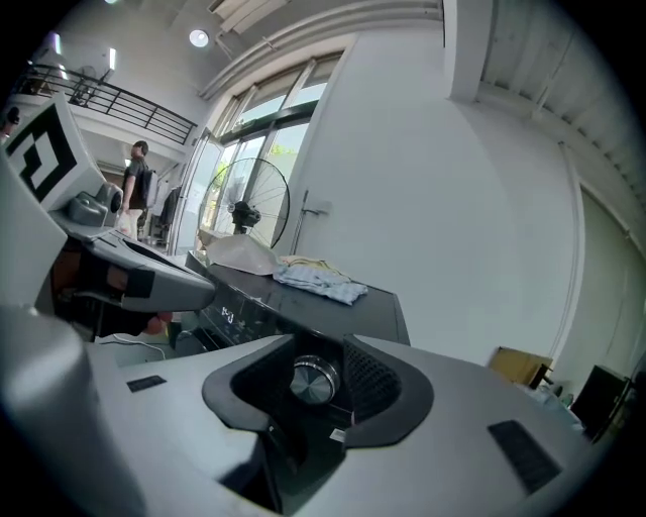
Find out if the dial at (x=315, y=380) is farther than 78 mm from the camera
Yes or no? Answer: Yes
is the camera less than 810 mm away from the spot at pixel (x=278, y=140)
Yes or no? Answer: No
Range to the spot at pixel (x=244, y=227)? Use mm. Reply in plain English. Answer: Its depth is about 994 mm.
